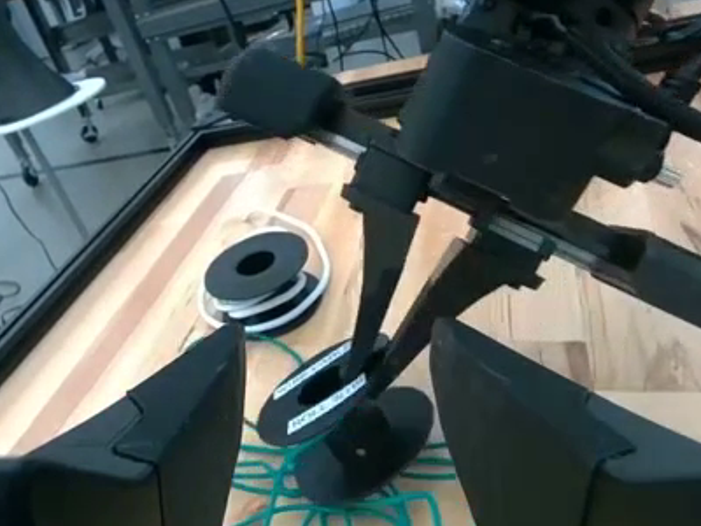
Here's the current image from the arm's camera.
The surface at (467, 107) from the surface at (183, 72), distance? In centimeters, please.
roughly 261.6 cm
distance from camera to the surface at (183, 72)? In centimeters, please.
roughly 250.0 cm
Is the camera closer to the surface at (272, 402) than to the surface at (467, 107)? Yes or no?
no
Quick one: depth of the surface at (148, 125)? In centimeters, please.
roughly 341.2 cm
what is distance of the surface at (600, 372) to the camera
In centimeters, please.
roughly 26.9 cm
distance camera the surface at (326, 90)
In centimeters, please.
roughly 19.9 cm
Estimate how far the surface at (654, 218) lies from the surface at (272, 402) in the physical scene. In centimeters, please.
roughly 25.0 cm
